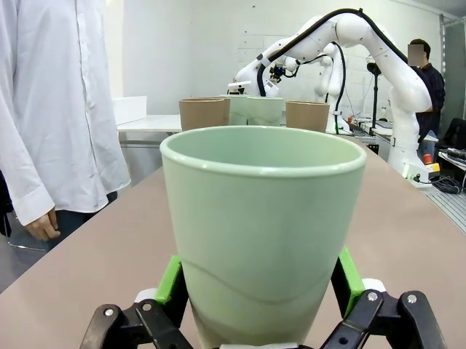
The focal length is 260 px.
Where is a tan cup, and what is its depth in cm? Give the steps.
Pixel: (306, 115)
Edges: (286, 114), (327, 118)
Apparent size = √((327 − 286)² + (118 − 114)²) = 41 px
Real size ≈ 7.8 cm
Distance from the camera = focal length × real size ÷ apparent size = 260 × 7.8 ÷ 41 = 49.5 cm
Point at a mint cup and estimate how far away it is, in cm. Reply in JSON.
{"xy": [263, 196], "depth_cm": 6.4}
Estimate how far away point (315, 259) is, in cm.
7.7
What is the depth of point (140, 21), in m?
1.907
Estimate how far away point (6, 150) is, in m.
0.412
